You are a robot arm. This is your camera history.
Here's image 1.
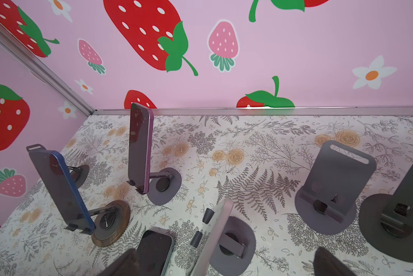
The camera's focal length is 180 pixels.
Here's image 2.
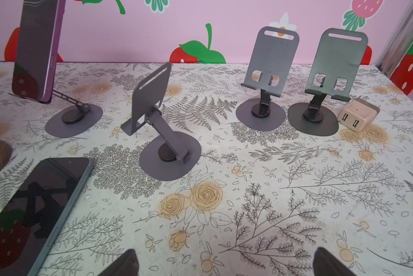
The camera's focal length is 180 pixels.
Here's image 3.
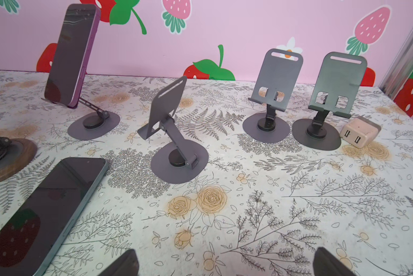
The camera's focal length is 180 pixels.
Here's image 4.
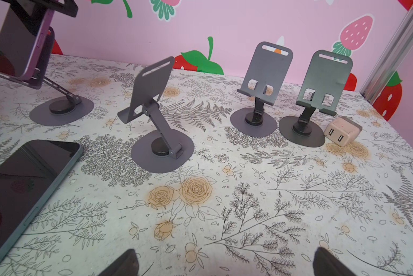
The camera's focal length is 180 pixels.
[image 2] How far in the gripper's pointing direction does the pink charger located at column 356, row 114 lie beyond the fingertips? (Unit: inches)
~8.3 inches
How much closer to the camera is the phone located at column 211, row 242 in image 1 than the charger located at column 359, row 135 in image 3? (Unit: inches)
6.0 inches
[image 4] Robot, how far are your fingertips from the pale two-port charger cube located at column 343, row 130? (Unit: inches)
~11.7 inches
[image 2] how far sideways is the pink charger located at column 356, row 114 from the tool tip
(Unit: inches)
right 8.1 inches
